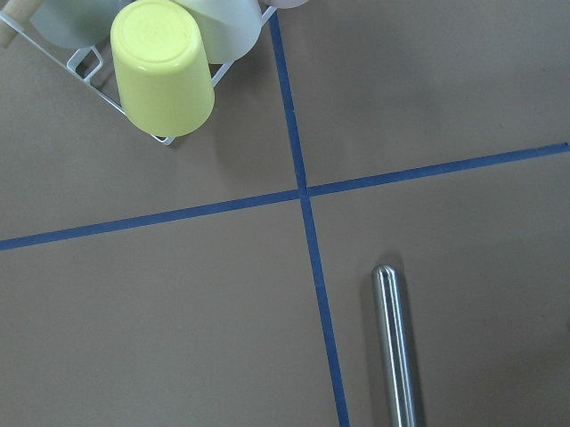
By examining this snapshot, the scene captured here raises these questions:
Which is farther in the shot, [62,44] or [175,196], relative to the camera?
[175,196]

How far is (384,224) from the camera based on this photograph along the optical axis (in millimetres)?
408

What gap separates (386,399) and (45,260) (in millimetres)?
363

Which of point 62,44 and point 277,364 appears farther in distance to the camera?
point 277,364

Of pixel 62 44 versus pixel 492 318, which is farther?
pixel 492 318

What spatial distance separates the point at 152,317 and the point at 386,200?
0.848 ft

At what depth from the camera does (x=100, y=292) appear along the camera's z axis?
41.4cm

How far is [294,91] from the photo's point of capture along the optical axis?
41.9cm

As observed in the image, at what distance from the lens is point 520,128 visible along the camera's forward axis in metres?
0.409

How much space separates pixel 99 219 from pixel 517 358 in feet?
1.416

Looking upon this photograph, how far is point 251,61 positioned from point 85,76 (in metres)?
0.171

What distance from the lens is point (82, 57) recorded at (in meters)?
0.422

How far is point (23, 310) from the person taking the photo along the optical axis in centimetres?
41.6

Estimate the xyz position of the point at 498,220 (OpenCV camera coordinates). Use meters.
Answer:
(0.208, 0.004, 0.404)

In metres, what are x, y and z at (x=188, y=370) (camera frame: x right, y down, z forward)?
(-0.095, 0.152, 0.407)

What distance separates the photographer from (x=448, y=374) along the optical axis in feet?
1.305

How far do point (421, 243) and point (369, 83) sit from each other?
168 millimetres

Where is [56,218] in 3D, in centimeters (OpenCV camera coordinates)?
(-23.2, 0.2, 42.0)

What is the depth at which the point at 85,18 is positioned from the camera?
0.332 metres

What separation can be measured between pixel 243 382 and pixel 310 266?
131 millimetres

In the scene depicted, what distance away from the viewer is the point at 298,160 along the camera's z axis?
415 millimetres
